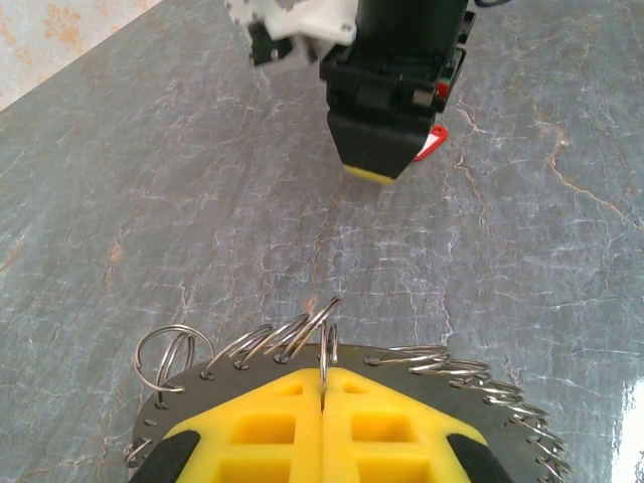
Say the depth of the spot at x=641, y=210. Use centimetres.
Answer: 25.4 cm or so.
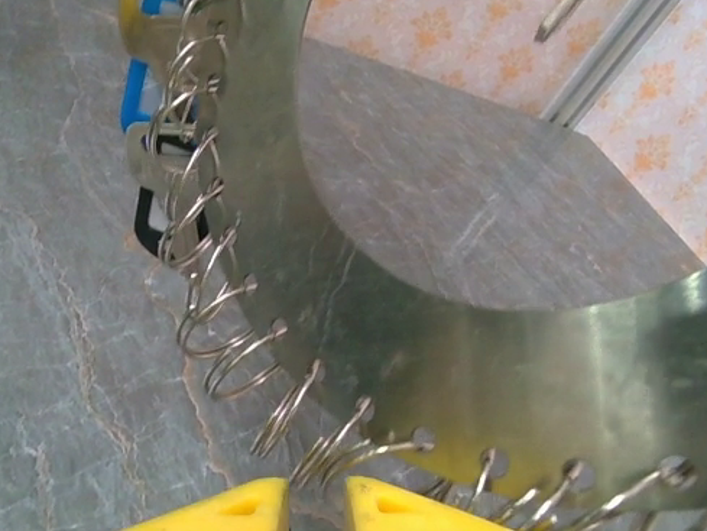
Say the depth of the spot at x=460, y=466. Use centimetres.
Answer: 9.0 cm or so.
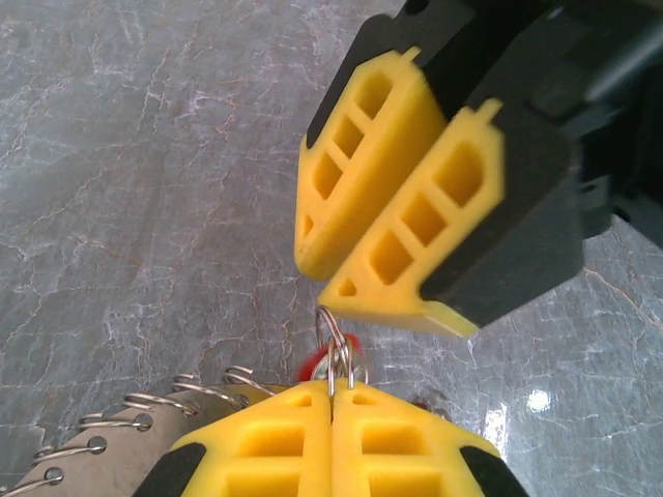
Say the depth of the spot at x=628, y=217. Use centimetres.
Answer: 10.7 cm or so.
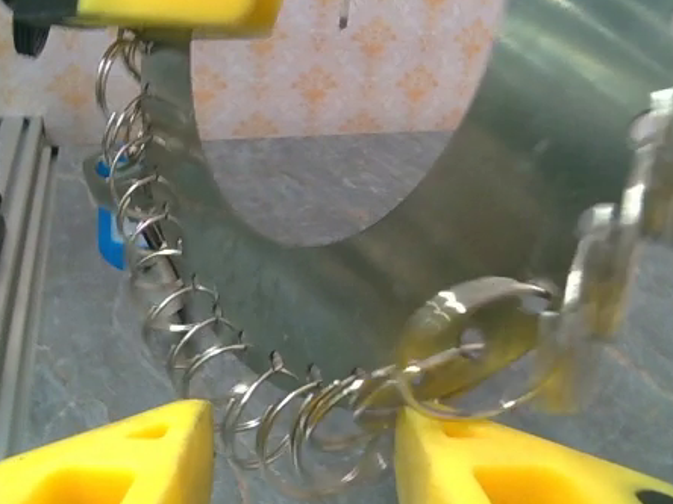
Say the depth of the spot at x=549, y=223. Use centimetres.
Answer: 7.5 cm or so.
